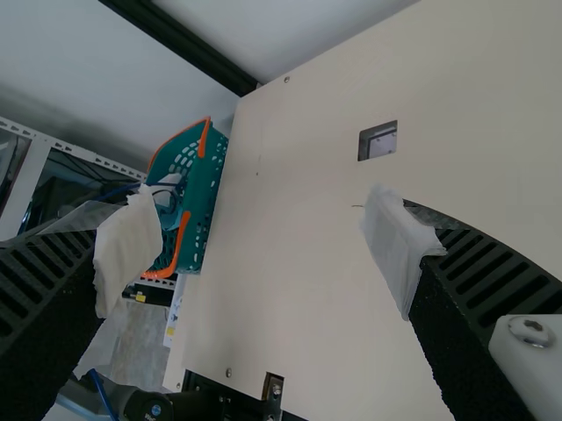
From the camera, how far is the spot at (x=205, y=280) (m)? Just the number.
0.689
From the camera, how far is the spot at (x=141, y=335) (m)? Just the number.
2.345
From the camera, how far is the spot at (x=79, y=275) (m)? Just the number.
0.076
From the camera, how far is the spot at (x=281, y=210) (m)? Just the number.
0.588
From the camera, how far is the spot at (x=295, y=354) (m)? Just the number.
0.478
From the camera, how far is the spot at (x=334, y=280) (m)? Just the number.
0.469
